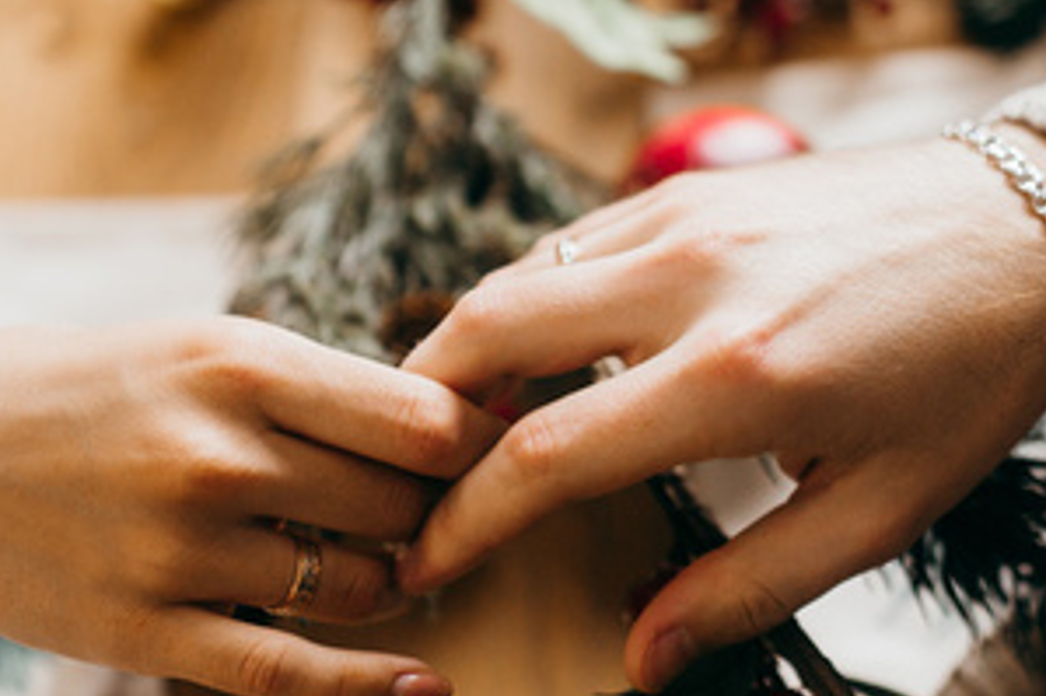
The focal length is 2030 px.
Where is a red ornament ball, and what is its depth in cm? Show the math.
Position in the image: (711, 145)
Endpoints: (634, 159), (799, 134)
Size in the image = √((799 − 634)² + (159 − 134)²) = 167 px
Actual size ≈ 5.1 cm
Distance = focal length × actual size ÷ size in the image = 2030 × 5.1 ÷ 167 = 62.0 cm
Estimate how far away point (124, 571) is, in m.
0.484
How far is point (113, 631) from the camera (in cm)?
49.3
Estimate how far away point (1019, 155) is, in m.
0.511
